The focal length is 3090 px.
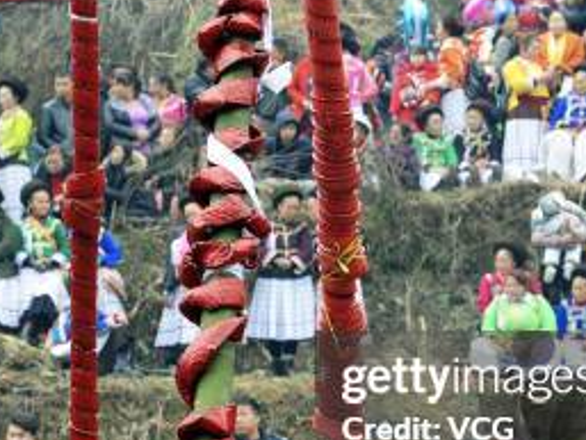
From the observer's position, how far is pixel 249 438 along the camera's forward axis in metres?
17.4

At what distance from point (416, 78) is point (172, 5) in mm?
5768

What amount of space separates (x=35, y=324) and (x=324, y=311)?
15.5 metres

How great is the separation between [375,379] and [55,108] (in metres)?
16.3

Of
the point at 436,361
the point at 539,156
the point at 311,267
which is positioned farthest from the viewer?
the point at 539,156

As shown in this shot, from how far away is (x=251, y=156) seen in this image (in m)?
6.01

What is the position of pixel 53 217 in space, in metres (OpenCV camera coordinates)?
(-1.70, -0.02, 21.96)

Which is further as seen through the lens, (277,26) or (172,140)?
(277,26)

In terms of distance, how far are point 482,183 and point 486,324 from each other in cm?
620

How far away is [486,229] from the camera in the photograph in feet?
85.9

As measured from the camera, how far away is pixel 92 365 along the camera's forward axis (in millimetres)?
8413

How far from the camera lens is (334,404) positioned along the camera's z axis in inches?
297

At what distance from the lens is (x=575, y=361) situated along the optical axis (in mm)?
8089

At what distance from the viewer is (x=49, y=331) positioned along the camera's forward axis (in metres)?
23.2

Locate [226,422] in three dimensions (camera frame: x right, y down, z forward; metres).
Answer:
(-0.12, 0.38, 5.80)

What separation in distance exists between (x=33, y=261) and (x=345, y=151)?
14.4 m

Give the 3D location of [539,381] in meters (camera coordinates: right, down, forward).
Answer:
(0.60, 0.40, 7.60)

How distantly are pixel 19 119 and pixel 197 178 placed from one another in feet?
58.3

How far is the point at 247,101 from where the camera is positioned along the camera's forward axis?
590 centimetres

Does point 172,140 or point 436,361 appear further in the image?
point 172,140

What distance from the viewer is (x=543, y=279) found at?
2221 cm

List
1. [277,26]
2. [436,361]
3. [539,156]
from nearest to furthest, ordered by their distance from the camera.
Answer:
[436,361] → [539,156] → [277,26]
